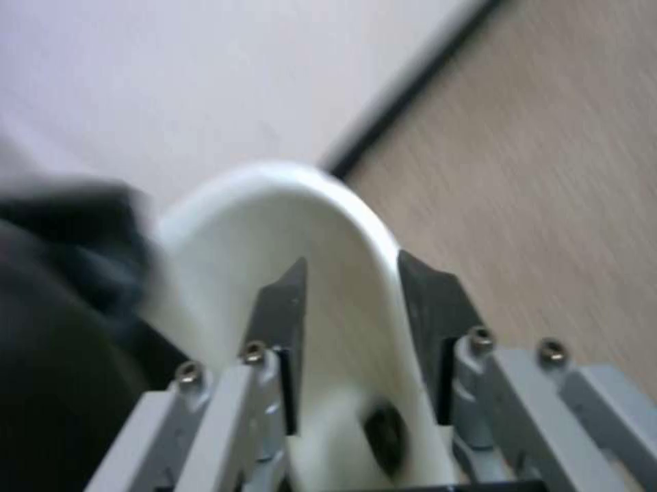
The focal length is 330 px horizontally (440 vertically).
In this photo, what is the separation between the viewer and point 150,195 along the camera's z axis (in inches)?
17.74

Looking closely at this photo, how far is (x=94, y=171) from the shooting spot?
15.72 inches
